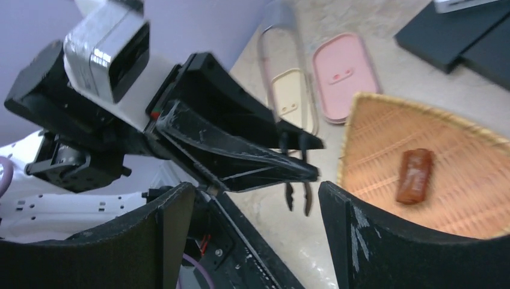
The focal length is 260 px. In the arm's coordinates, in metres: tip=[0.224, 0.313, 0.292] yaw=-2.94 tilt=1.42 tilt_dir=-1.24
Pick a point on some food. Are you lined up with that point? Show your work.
Food: pixel (417, 158)
Going straight down, the gripper lands at: (395, 256)
Error right in the image ≈ 0.064 m
Error up in the image ≈ 0.108 m
Image right, in the arm's axes = (cos(yaw), sin(yaw)) = (cos(-2.94), sin(-2.94)) = (-0.980, -0.200)
Image up, in the arm's axes = (-sin(yaw), cos(yaw)) = (0.200, -0.980)
Move = error right × image right + error up × image up = 0.064 × (-0.980, -0.200) + 0.108 × (0.200, -0.980) = (-0.041, -0.119) m
Goal = tip + move = (0.224, 0.313) + (-0.041, -0.119) = (0.183, 0.194) m
Distance to move = √((-0.041)² + (-0.119)²) = 0.126 m
Lined up (within 0.02 m)? 0.126 ≥ 0.02, so no
